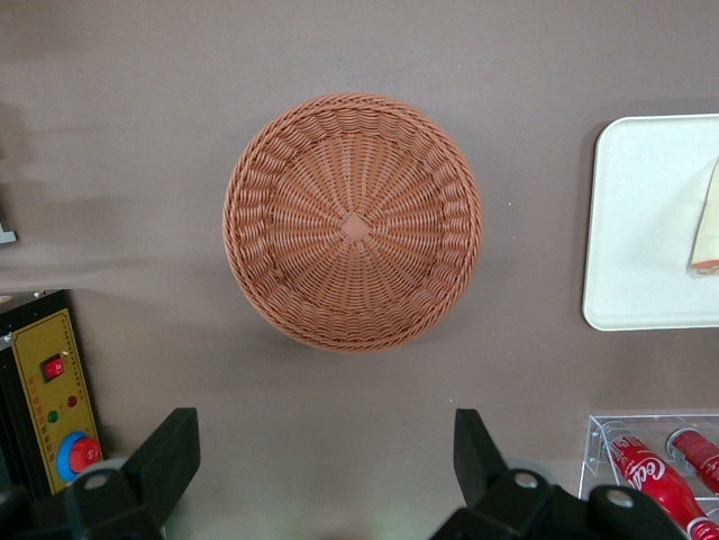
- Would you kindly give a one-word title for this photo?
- Tabletop
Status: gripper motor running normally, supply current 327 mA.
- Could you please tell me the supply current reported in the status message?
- The reported supply current is 327 mA.
- Tell me if the tray at [640, 225] is nearer to the camera than 100 centimeters. Return a boolean.
- True
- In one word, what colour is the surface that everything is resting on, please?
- Grey
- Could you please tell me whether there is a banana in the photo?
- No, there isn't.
